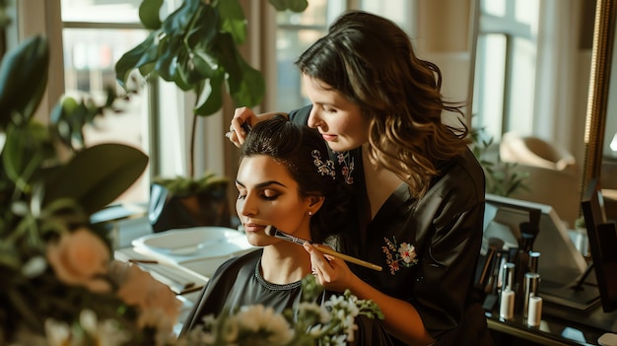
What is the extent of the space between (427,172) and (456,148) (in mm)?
85

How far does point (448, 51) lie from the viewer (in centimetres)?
326

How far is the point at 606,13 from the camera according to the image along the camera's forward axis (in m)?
1.95

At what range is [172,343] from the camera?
0.61 meters

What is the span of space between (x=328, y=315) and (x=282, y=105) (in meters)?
2.27

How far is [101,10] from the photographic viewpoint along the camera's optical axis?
91.7 inches

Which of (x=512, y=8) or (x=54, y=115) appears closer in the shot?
(x=54, y=115)

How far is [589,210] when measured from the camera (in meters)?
1.64

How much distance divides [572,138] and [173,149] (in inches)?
53.7

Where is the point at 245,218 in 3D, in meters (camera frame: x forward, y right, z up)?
(1.34, -0.12, -0.09)

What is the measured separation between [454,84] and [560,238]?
1.30 meters

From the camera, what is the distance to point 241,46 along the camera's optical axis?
8.59 ft

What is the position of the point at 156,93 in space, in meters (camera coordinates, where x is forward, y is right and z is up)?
(2.55, -0.54, 0.29)

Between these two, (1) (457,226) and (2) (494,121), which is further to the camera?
(2) (494,121)

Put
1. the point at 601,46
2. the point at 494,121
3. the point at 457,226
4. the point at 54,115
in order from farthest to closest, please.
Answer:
the point at 494,121, the point at 601,46, the point at 457,226, the point at 54,115

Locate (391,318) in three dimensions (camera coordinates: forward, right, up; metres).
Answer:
(1.34, 0.16, -0.27)

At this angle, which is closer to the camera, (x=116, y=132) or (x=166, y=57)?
(x=166, y=57)

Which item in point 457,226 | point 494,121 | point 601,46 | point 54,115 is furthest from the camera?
point 494,121

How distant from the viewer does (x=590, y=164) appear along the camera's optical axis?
200 cm

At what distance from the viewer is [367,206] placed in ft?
4.98

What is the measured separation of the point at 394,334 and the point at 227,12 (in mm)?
1241

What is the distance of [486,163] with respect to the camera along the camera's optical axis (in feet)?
7.38

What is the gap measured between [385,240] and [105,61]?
4.35 ft
